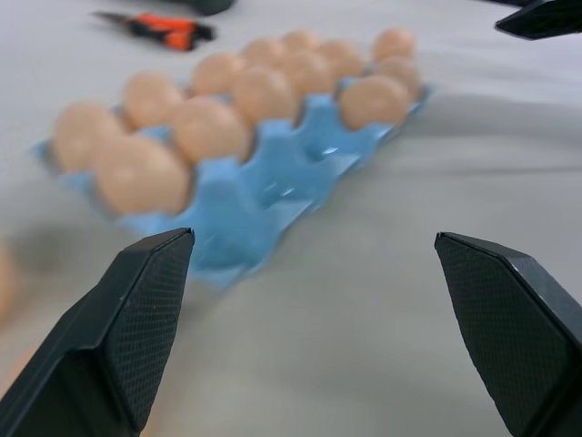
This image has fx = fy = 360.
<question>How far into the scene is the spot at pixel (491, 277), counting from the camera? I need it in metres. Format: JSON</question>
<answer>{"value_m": 0.076}</answer>
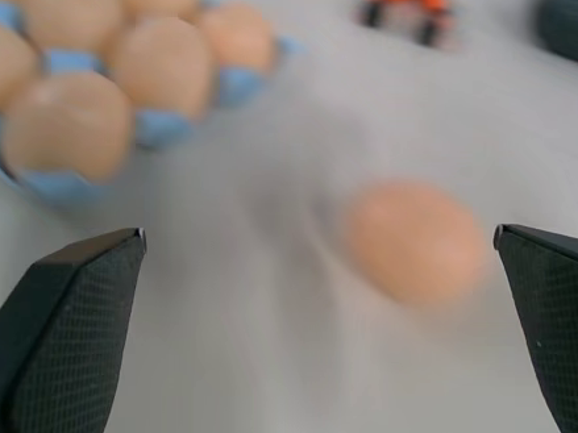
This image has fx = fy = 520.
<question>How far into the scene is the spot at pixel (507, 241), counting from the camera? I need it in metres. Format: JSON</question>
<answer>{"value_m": 0.100}</answer>
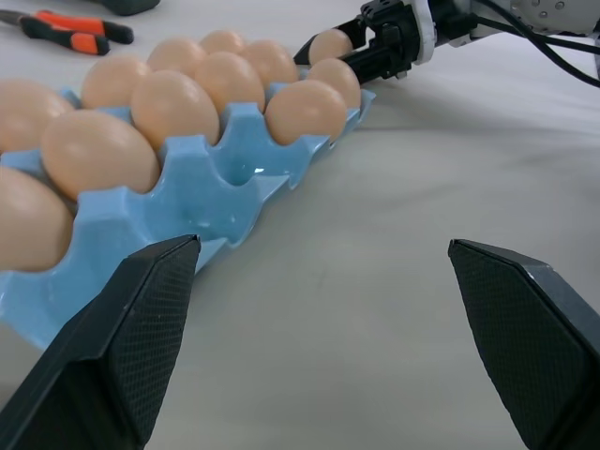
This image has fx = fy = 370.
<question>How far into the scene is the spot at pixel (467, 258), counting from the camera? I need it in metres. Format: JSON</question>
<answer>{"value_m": 0.095}</answer>
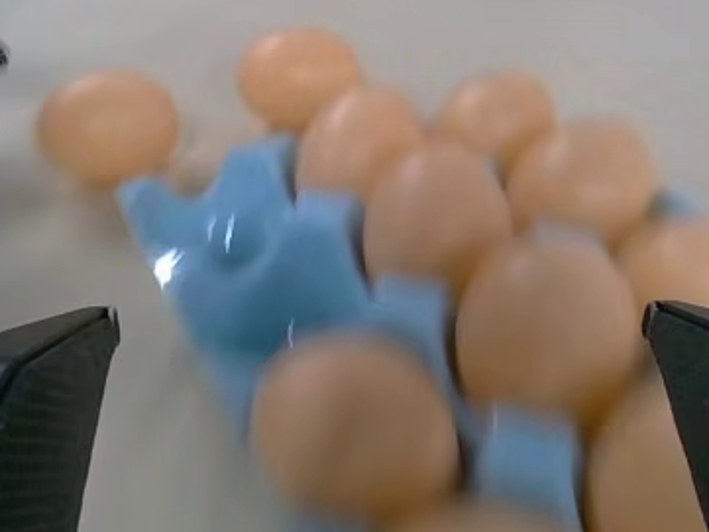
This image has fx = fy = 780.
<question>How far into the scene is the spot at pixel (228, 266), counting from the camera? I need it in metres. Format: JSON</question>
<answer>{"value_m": 0.231}</answer>
